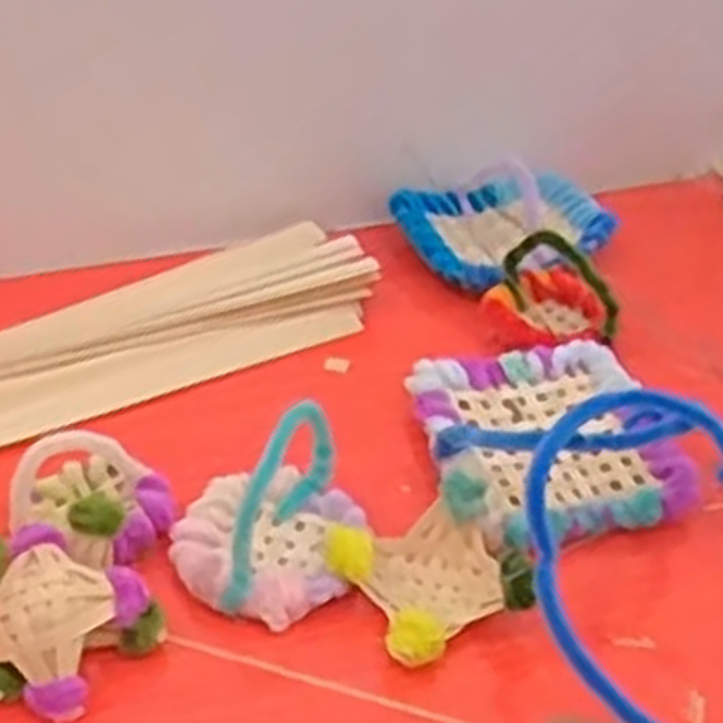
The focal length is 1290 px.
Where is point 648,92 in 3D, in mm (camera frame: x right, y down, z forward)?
(151, -142, 703)

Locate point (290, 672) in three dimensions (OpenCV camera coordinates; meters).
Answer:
(-0.024, 0.104, 0.426)

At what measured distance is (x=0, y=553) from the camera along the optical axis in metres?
0.427

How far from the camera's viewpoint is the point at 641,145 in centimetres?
72.0

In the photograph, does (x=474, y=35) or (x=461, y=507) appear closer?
(x=461, y=507)

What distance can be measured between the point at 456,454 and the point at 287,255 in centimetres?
15.8

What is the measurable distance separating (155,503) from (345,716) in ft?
0.363

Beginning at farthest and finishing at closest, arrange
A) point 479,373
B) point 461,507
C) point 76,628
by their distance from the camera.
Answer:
point 479,373 > point 461,507 > point 76,628

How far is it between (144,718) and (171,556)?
64mm

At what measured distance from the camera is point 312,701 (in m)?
0.418

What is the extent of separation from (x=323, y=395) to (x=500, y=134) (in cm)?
23.8

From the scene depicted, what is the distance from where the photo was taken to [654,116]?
28.00 inches

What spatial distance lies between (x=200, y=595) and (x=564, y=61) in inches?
15.21

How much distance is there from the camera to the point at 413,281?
626 millimetres

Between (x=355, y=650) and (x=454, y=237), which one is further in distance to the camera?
(x=454, y=237)

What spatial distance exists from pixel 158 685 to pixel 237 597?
0.039m

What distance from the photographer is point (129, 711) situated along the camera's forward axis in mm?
411

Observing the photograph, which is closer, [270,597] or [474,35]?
[270,597]

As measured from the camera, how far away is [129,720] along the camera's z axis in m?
0.406

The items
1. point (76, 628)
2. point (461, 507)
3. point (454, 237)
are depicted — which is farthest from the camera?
point (454, 237)

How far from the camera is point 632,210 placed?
2.300 ft

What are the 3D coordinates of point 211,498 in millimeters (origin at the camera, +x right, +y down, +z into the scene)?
(-55, 50, 471)

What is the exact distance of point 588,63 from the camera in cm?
69.4
